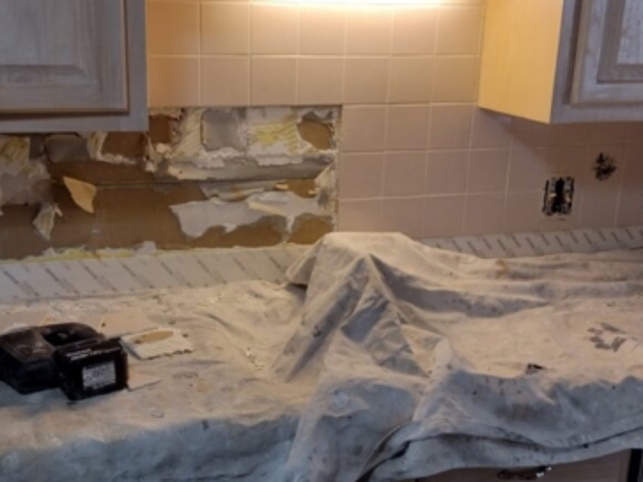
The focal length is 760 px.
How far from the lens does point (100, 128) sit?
1.48 metres

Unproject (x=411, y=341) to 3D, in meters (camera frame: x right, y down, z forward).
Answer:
(0.19, 0.21, 1.59)

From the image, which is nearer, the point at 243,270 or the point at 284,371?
the point at 284,371

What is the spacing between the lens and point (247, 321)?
1.77 meters

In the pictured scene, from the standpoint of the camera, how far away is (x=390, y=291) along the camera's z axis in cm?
173

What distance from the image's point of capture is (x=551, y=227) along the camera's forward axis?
222 cm

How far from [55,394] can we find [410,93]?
3.79 feet

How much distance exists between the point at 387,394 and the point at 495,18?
1.08 metres

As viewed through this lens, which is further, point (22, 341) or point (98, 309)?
point (98, 309)

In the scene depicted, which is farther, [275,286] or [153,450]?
[275,286]

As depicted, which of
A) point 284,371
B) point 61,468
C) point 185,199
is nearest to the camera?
point 61,468

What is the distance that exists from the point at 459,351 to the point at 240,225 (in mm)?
669

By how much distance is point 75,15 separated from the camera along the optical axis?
54.8 inches

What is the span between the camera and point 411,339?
5.22ft

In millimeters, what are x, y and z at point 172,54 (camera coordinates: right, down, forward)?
(-352, -441, 1779)

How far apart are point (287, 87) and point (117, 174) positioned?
18.5 inches

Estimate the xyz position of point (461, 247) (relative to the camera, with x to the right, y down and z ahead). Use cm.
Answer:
(39, 2, 214)

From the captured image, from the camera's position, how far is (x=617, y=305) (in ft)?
6.17

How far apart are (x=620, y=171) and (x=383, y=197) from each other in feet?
2.40

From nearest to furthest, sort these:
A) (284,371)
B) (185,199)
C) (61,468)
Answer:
(61,468) < (284,371) < (185,199)

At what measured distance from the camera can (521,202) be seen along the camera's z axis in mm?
2172

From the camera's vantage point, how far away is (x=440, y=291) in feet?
5.78

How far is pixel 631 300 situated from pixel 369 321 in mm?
775
